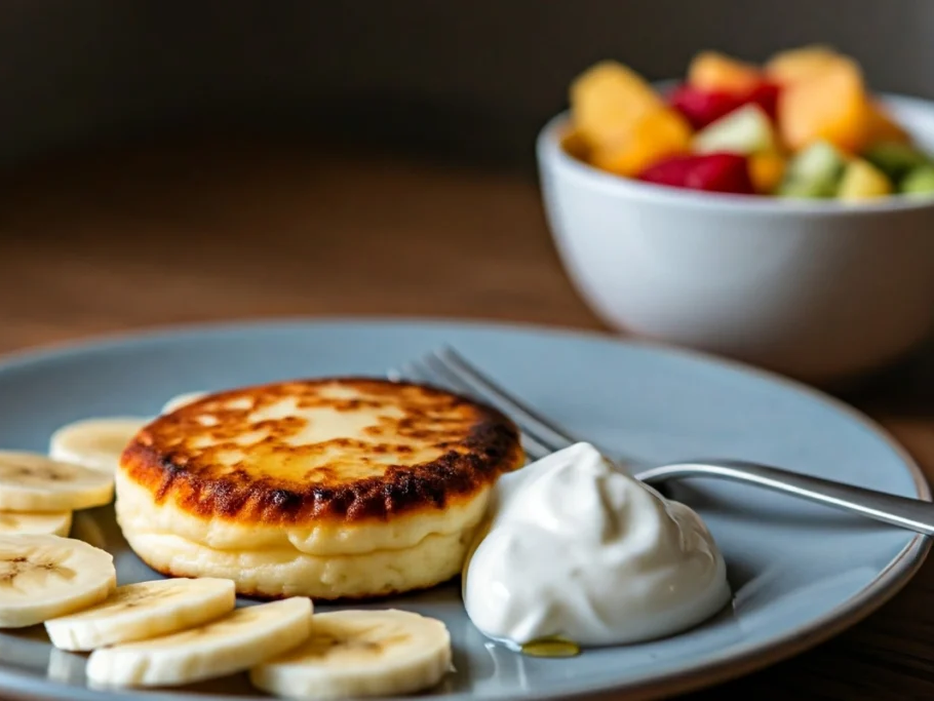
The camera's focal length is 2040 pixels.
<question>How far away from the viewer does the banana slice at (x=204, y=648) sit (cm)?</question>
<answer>35.6</answer>
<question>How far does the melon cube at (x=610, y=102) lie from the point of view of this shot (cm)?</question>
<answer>57.0</answer>
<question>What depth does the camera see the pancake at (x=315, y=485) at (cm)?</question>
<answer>40.3</answer>
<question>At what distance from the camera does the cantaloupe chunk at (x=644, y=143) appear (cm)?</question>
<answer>54.6</answer>
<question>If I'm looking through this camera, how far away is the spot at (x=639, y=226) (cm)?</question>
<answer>51.9</answer>
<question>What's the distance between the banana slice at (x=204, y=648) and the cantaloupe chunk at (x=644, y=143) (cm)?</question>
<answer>23.9</answer>
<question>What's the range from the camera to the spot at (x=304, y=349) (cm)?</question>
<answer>52.0</answer>
